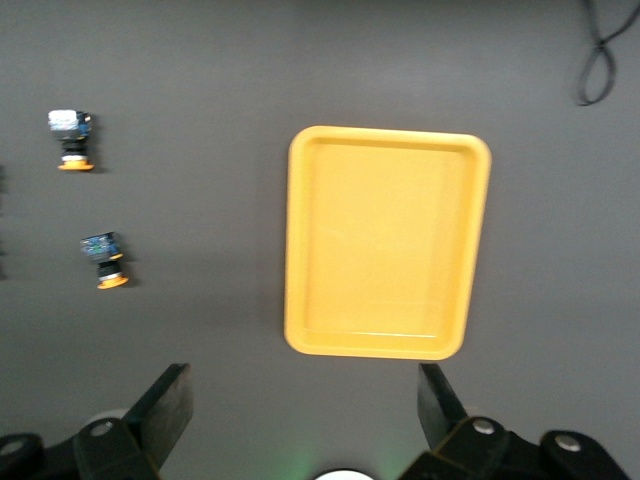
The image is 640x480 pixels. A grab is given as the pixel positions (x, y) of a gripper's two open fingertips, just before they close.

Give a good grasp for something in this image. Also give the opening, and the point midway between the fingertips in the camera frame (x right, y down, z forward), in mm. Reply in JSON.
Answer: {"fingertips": [[49, 137], [104, 135]], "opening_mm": 78, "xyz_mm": [-340, -146, 532]}

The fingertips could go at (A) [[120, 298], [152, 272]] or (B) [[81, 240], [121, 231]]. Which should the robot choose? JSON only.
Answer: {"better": "B", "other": "misses"}

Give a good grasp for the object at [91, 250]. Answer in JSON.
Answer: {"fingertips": [[95, 270], [128, 244]]}

